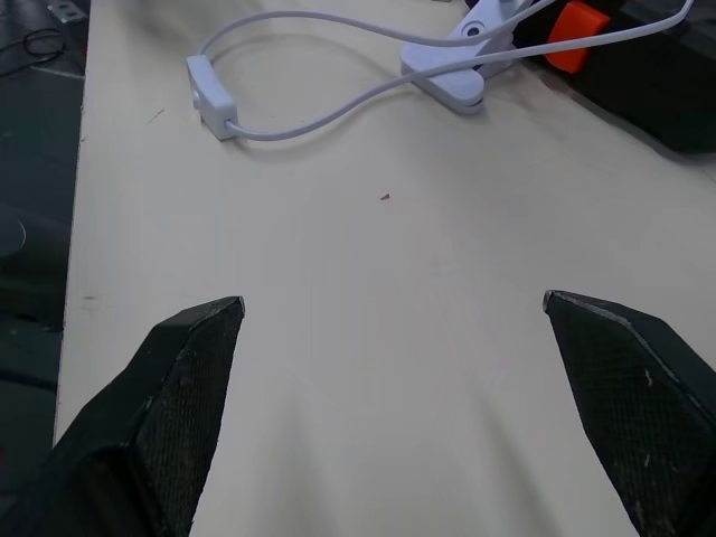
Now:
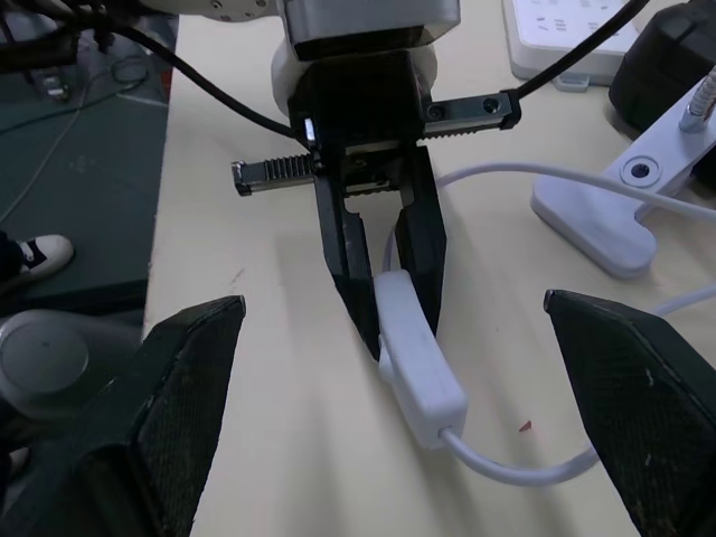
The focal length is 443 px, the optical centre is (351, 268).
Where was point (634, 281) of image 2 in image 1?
[474, 116]
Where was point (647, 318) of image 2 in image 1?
on the gripper
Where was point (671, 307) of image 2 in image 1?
[500, 131]
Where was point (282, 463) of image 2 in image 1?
[197, 220]
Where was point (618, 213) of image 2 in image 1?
[459, 64]
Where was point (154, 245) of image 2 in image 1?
[84, 93]
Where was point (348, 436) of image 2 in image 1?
[249, 204]
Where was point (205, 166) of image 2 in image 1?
[125, 41]
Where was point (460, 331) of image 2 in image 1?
[338, 143]
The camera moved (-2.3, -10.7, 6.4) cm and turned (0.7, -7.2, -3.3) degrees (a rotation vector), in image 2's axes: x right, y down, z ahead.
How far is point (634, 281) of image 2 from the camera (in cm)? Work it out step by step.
Match in image 1: (474, 116)
Lens distortion: small
With the camera's turn undone = (474, 116) rotated by (-0.7, 7.2, 3.3) degrees = (545, 125)
Shift in y = 125 - 281 = -156 px
Pixels from centre = 125 - 268 = -143 px
Depth = (focal length × move down - pixels from centre × move ahead) / shift = (443 × (-10.7) - (-143) × 6.4) / (-156) = (-4740.1 - (-915.2)) / (-156) = -3824.9 / (-156) = 24.5 cm
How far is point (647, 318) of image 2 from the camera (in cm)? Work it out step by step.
Match in image 1: it moves with the camera, so can't triangulate
Depth ≈ 7.5 cm
